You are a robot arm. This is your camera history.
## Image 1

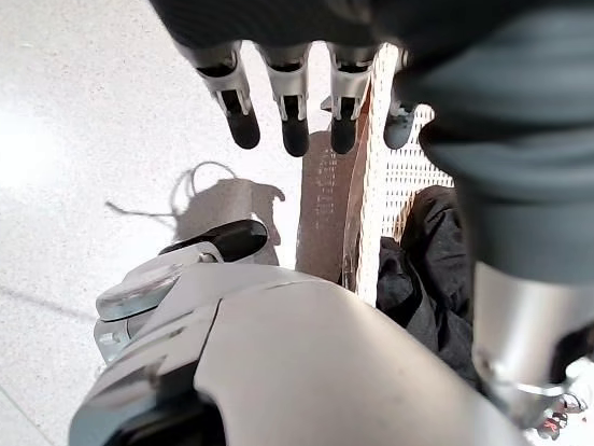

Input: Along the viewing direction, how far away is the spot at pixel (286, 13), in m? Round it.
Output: 0.07 metres
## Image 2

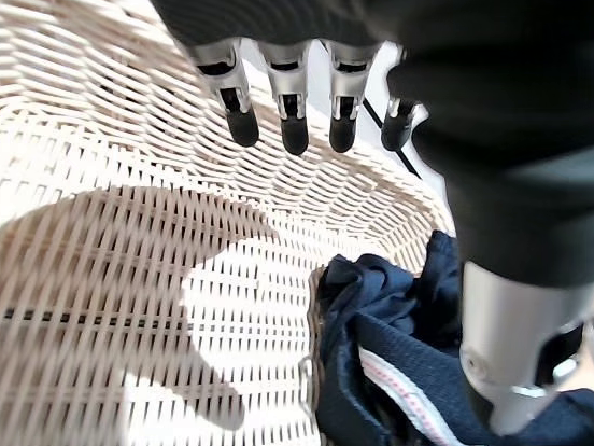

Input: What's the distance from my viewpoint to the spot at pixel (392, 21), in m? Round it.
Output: 0.06 metres
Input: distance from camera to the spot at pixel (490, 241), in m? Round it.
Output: 0.06 metres
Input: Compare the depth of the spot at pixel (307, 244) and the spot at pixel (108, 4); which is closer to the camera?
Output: The spot at pixel (108, 4)
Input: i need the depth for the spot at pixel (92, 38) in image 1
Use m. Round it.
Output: 0.56 metres
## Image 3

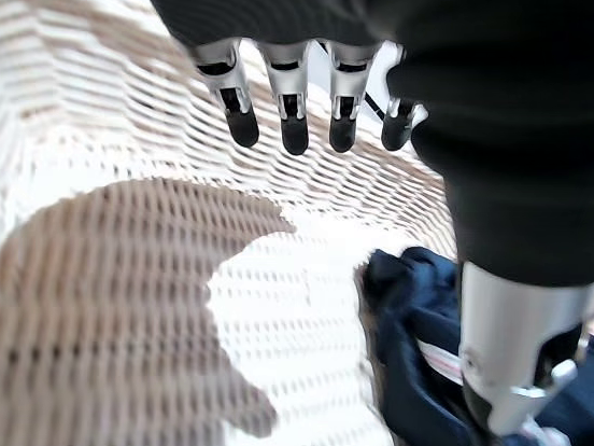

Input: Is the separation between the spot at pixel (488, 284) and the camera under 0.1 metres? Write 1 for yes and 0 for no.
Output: 1
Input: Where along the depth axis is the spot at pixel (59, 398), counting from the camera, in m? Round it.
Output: 0.10 metres
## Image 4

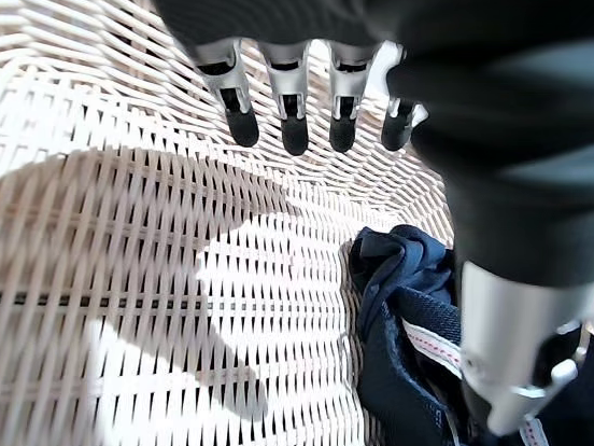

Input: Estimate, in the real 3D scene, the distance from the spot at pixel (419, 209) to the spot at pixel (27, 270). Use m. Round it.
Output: 0.25 metres
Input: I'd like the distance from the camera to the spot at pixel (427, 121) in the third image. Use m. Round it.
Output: 0.06 metres
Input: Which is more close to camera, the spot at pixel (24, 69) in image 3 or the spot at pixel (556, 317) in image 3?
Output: The spot at pixel (556, 317) in image 3
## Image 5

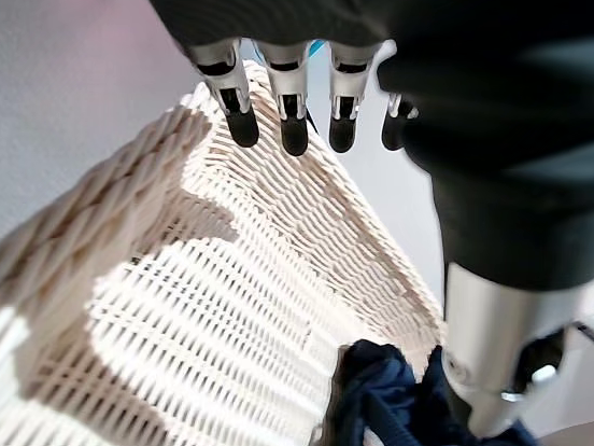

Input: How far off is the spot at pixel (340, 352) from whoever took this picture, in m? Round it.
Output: 0.26 metres
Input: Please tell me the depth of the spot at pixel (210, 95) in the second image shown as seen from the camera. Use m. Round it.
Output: 0.17 metres
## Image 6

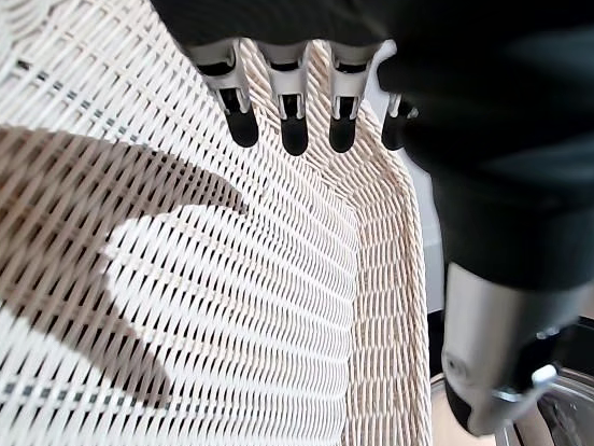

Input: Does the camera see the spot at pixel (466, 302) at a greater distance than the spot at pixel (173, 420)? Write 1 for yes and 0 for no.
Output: 0
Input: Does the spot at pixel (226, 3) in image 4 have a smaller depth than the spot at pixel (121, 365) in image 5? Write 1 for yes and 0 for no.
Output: 1
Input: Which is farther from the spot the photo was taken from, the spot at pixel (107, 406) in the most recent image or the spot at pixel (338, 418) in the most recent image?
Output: The spot at pixel (338, 418) in the most recent image
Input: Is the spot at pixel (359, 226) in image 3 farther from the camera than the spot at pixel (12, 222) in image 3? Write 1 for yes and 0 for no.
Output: 1
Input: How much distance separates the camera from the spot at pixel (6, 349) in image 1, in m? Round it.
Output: 0.52 metres
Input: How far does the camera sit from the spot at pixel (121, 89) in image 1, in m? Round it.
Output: 0.56 metres
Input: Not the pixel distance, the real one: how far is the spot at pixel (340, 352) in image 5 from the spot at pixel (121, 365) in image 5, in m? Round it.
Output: 0.17 metres
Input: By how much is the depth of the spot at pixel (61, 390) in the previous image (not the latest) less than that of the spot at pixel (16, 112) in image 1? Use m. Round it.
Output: 0.42 metres
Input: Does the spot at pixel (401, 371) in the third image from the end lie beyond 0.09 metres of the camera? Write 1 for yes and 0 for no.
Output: 1
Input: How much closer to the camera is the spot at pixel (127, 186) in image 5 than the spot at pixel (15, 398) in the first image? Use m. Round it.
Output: 0.43 metres
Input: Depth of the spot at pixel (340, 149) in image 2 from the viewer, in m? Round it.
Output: 0.16 metres
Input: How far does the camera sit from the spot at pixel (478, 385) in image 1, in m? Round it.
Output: 0.08 metres
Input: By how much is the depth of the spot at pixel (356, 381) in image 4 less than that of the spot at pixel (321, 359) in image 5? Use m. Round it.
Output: 0.07 metres
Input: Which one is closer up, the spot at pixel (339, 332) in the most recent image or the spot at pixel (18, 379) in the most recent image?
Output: The spot at pixel (18, 379) in the most recent image
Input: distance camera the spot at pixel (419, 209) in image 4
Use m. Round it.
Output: 0.27 metres
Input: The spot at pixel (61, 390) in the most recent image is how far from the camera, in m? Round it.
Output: 0.12 metres
